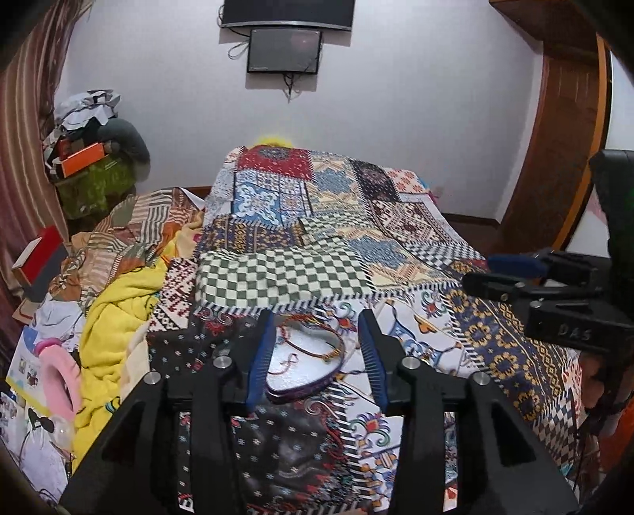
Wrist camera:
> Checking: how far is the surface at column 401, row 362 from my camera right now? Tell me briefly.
Roughly 0.080 metres.
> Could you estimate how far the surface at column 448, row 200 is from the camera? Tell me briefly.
Somewhere near 1.801 metres.
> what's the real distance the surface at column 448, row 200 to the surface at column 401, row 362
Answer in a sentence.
I'd say 2.086 metres.
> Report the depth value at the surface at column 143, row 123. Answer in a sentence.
That's 1.088 metres.
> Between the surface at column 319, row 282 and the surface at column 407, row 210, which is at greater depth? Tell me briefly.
The surface at column 407, row 210, by depth.
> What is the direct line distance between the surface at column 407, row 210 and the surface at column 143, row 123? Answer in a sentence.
The distance is about 1.614 metres.
